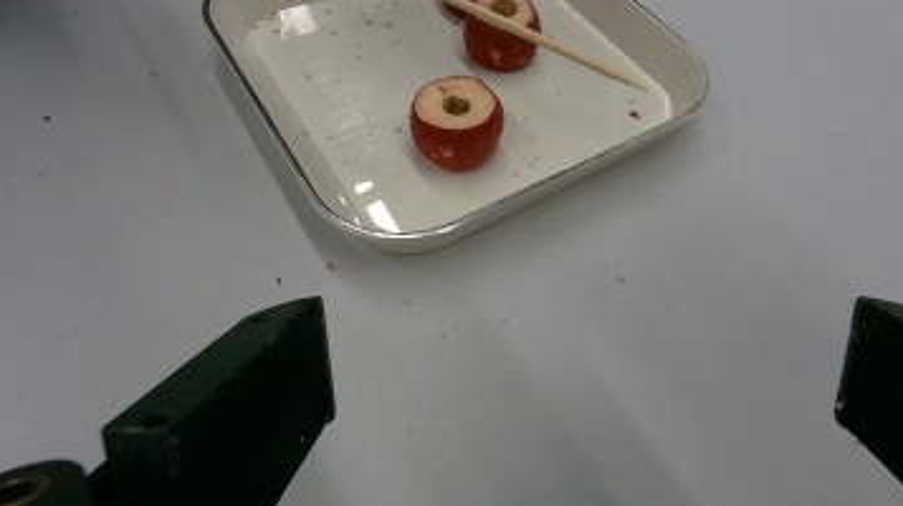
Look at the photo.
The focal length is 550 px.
The width of the cored red fruit at <456, 107> is 2.9 cm.
The distance separating the skewer at <504, 26> and the tray at <335, 41> is roughly 7.0 cm.
Of the cored red fruit at <456, 107> and the tray, the more distant from the viewpoint is the tray.
